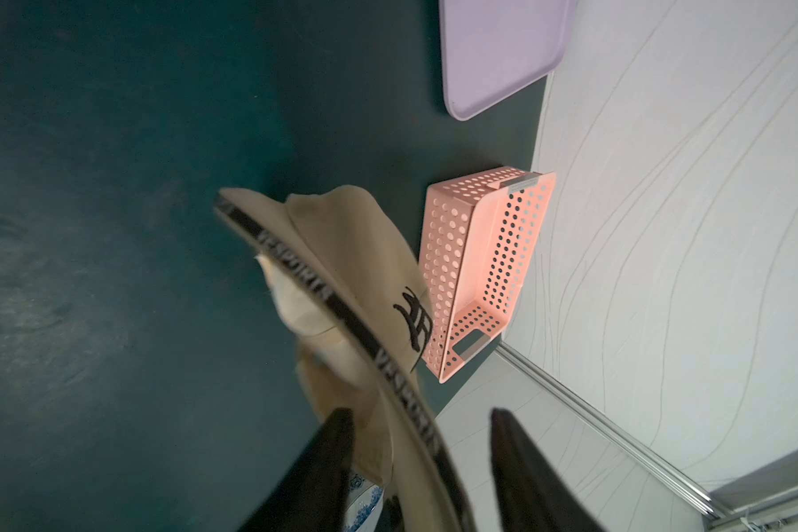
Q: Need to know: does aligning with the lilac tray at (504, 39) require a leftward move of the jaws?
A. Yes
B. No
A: B. No
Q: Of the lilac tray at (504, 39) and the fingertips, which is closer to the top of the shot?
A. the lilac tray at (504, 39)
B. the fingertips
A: A. the lilac tray at (504, 39)
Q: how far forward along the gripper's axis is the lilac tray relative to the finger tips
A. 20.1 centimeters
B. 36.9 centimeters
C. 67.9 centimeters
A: B. 36.9 centimeters
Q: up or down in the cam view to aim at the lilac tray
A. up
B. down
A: A. up
